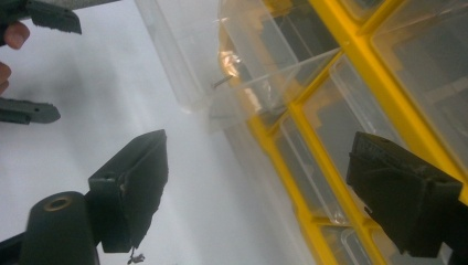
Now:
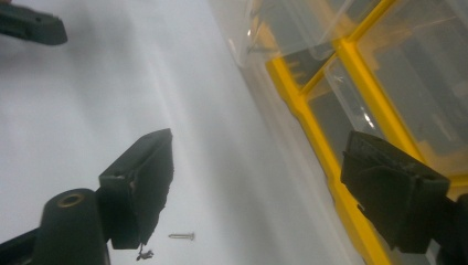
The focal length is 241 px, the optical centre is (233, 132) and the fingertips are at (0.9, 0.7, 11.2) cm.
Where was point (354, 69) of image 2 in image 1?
[302, 126]
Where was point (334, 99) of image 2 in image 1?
[290, 149]
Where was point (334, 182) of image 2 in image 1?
[299, 213]
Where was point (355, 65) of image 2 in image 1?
[302, 124]
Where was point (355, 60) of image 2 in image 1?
[302, 120]
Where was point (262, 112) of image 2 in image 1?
[235, 150]
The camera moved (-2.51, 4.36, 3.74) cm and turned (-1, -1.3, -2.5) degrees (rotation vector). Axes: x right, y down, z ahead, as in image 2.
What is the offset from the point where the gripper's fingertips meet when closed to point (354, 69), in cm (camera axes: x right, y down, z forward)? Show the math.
In image 1: (302, 126)
Lens distortion: small
Without the rotation = (302, 126) rotated by (1, 1.3, 2.5) degrees = (308, 125)
Disparity in y = 125 − 69 = 56 px
Pixels from centre = 125 − 132 = -7 px
Depth = (focal length × move down − pixels from centre × move ahead) / disparity = (241 × 4.36 − (-7) × 3.74) / 56 = (1050.76 − (-26.18)) / 56 = 1076.94 / 56 = 19.2 cm
Right of the camera = (x − centre x) × depth / focal length = (354 − 233) × 19.2 / 241 = 9.6 cm
Down from the camera = (y − centre y) × depth / focal length = (69 − 132) × 19.2 / 241 = -5.0 cm
From the fingertips = (right, down, depth) − fingertips = (9.6, -5.0, 19.2) − (0.9, 0.7, 11.2) = (8.7, -5.7, 8.0) cm
Would the fingertips close on that exact spot? no
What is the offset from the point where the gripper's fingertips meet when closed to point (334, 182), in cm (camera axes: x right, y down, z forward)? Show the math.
In image 1: (299, 213)
Lens distortion: small
Without the rotation = (299, 213) rotated by (1, 1.3, 2.5) degrees = (301, 212)
Disparity in x = 301 − 334 = -33 px
Pixels from centre = 301 − 233 = 68 px
Depth = (focal length × move right − pixels from centre × move ahead) / disparity = (241 × (-2.51) − 68 × 3.74) / (-33) = (-604.91 − 254.32) / (-33) = -859.23 / (-33) = 26.0 cm
Right of the camera = (x − centre x) × depth / focal length = (334 − 233) × 26.0 / 241 = 10.9 cm
Down from the camera = (y − centre y) × depth / focal length = (182 − 132) × 26.0 / 241 = 5.4 cm
From the fingertips = (right, down, depth) − fingertips = (10.9, 5.4, 26.0) − (0.9, 0.7, 11.2) = (10.0, 4.7, 14.8) cm
Would the fingertips close on that exact spot? no
